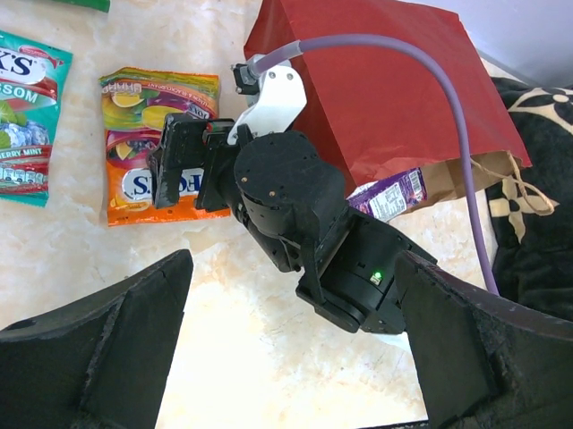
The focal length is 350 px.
In a y-up frame laid over the photo, is the y component of the offset vector from the teal mint candy packet at (34, 69) toward the purple packet at (385, 198) positive or negative? Answer in JSON.
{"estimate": "negative"}
After a quarter turn counterclockwise, is the purple packet at (385, 198) below or above the teal mint candy packet at (34, 69)? Answer in JSON.
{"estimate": "above"}
With the origin at the teal mint candy packet at (34, 69) and x increasing to the left in the image, is the purple packet at (385, 198)'s x coordinate positive or negative? Answer in JSON.
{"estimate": "negative"}
Does the teal mint candy packet at (34, 69) fail to be nearer the lens than the purple packet at (385, 198)? Answer in JSON.
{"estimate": "no"}
If the two were slid sideways, each keeping its distance from the camera, until they overlapped in the picture, which of the teal mint candy packet at (34, 69) or the purple packet at (385, 198) would be on top? Answer in JSON.
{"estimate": "the teal mint candy packet"}
